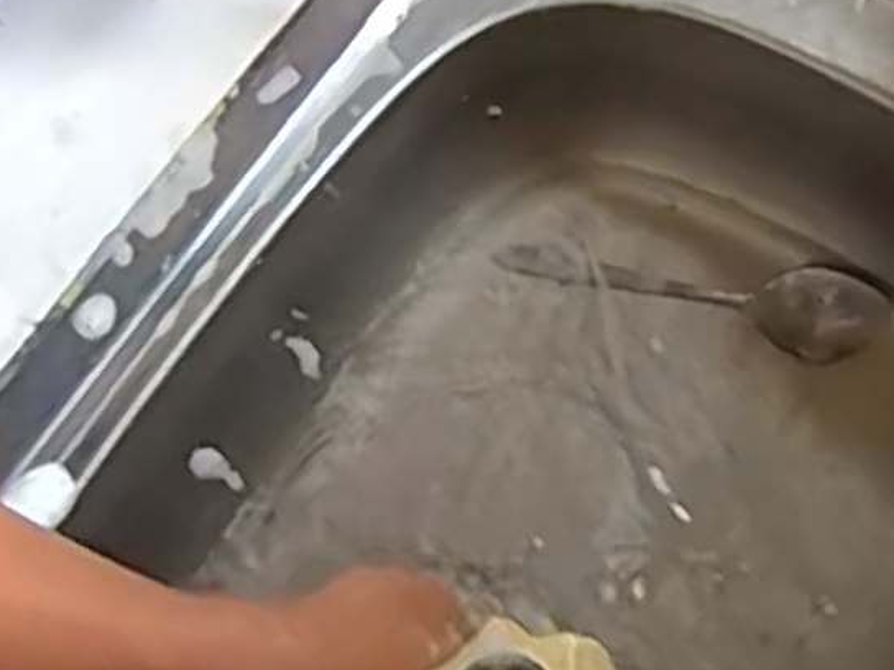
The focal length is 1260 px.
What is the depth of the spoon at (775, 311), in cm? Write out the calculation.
Edge pixels: (504, 271), (886, 294)
Physical span across the line of sight ~ 17.7 cm
Span in pixels = sqrt((886 - 504)**2 + (294 - 271)**2) = 383 px
Distance = focal length * physical span / span in pixels = 1260 * 17.7 / 383 = 58.2 cm
